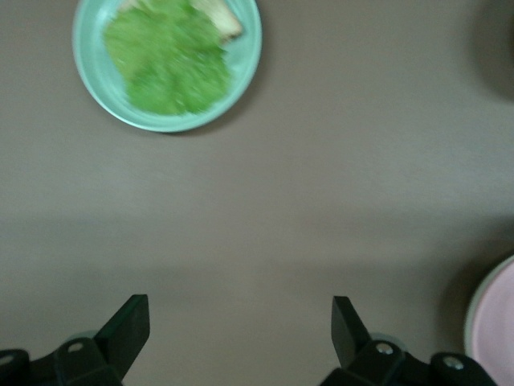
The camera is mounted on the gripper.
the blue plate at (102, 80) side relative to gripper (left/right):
left
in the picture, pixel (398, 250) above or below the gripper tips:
above
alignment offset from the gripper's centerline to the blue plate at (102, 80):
16.1 centimeters to the left / 17.3 centimeters up
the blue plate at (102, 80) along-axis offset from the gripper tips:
18.7 centimeters
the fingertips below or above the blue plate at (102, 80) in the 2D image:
below
